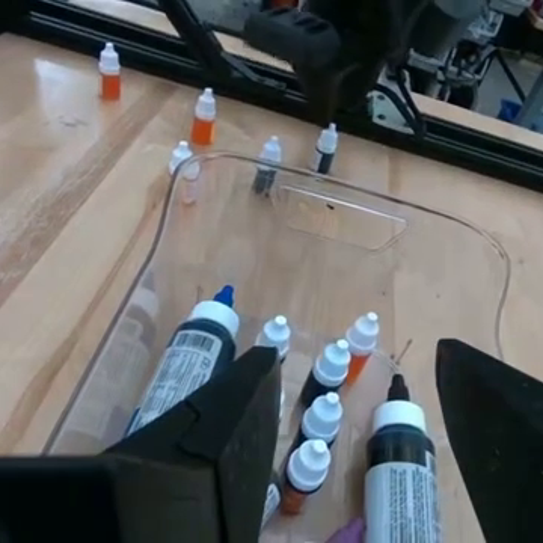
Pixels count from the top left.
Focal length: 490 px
(1) I need the actual distance from the dark food coloring bottle near <398, 477> to the white dropper cap near <308, 462>, not the on-screen one. Tell me briefly.
Solution: It's about 4.0 centimeters.
(2) What's the minimum gripper opening that fits around the white dropper cap near <308, 462>? Tell me briefly.
Solution: Around 1.8 centimeters, I'd say.
(3) Distance of the white dropper cap near <308, 462> from the lens? Tell me briefly.
Solution: Its depth is about 21.2 centimeters.
